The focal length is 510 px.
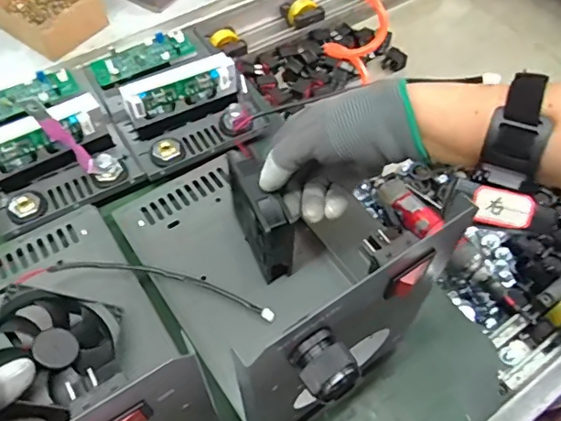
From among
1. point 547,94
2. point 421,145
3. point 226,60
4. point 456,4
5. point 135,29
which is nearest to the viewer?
point 547,94

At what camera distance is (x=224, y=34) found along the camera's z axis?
73.9cm

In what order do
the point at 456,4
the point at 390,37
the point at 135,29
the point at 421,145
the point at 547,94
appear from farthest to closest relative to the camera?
the point at 456,4
the point at 390,37
the point at 135,29
the point at 421,145
the point at 547,94

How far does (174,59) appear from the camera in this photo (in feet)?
2.095

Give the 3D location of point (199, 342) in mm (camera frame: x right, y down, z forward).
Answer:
(-69, 112, 433)

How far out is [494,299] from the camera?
0.559m

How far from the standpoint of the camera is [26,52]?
0.695 meters

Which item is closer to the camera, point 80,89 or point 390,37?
point 80,89

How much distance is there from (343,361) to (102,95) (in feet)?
1.609

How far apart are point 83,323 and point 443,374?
310 millimetres

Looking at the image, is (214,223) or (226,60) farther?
(226,60)

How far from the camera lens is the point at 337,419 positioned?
0.426 metres

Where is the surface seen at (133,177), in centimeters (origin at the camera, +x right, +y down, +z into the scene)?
(-15.5, -3.5, 53.9)

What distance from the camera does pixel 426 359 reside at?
1.498 feet

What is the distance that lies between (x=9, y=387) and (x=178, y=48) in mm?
444

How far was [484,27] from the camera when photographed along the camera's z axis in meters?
0.866

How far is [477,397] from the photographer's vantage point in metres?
0.437

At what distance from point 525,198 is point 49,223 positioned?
1.398 feet

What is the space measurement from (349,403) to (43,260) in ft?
1.018

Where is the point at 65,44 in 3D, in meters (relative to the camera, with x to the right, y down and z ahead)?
(-0.280, -0.216, 0.665)

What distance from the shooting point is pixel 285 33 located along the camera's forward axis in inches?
31.00

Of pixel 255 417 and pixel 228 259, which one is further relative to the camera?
pixel 228 259

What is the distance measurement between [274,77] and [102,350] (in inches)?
18.69
